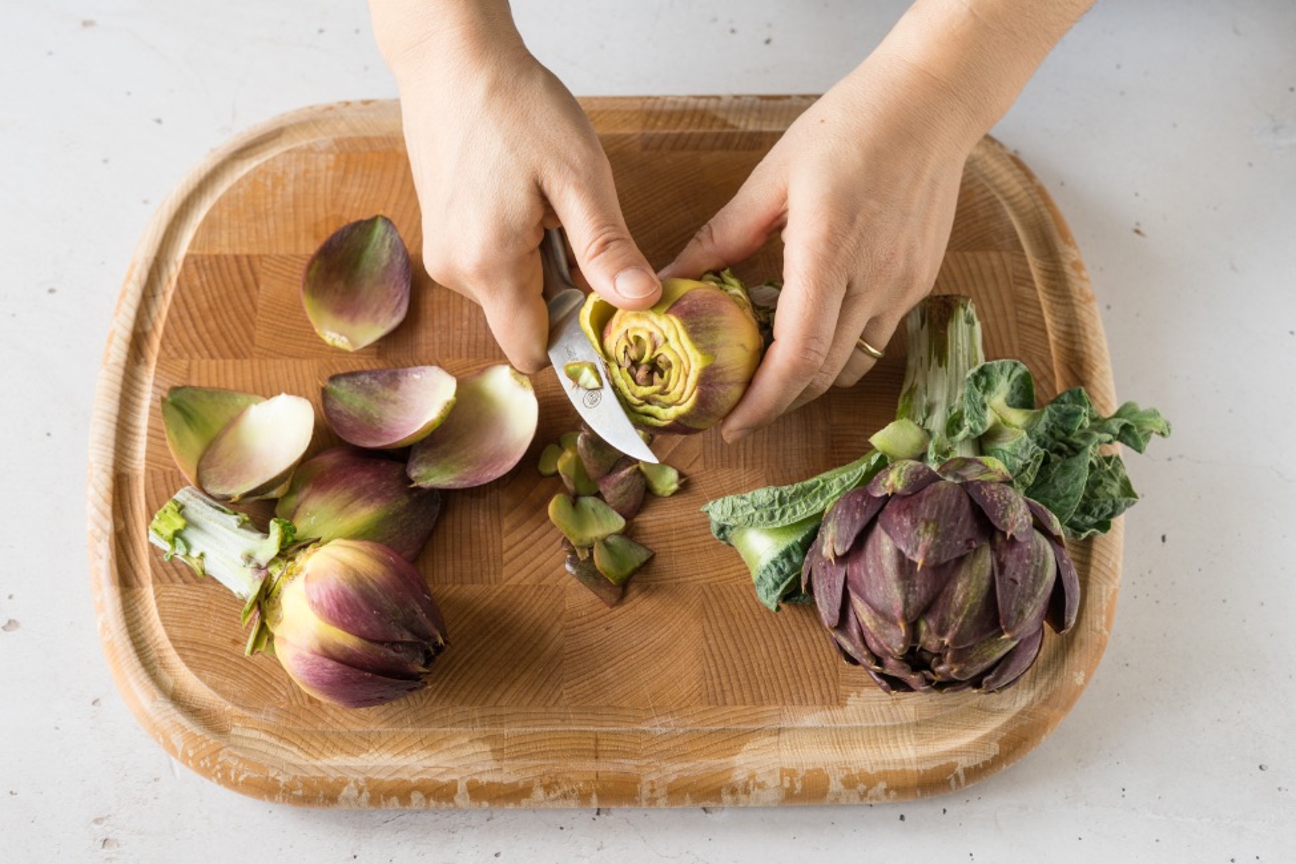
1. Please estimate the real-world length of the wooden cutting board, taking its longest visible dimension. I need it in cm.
40.8cm.
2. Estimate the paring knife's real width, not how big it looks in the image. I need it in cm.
1.7cm.
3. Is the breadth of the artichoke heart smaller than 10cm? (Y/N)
Y.
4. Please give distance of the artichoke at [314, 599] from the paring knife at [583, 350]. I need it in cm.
13.8cm.
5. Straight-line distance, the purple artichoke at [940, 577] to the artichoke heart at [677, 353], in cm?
12.5cm.
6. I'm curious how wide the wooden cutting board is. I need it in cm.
28.0cm.
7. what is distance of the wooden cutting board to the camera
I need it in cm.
67.8cm.
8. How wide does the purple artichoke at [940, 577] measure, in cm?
9.7cm.
